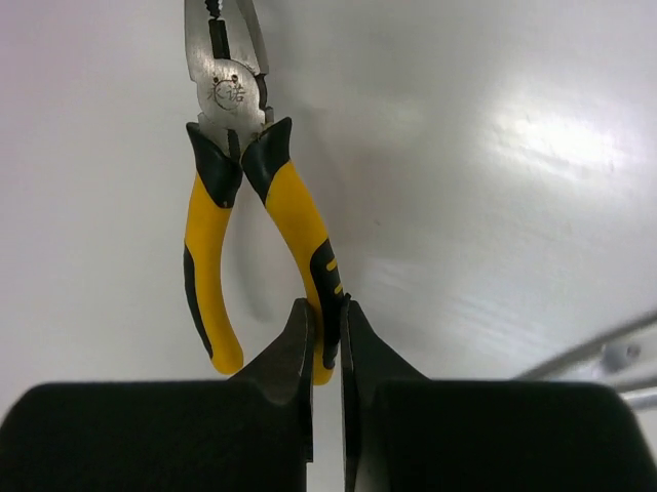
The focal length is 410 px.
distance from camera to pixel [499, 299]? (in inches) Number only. 6.5
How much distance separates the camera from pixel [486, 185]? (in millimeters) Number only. 150
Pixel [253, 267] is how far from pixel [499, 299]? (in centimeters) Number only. 10.9
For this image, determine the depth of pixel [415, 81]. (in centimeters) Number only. 14.3
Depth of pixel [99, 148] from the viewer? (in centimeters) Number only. 18.6
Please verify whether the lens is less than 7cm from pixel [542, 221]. No.
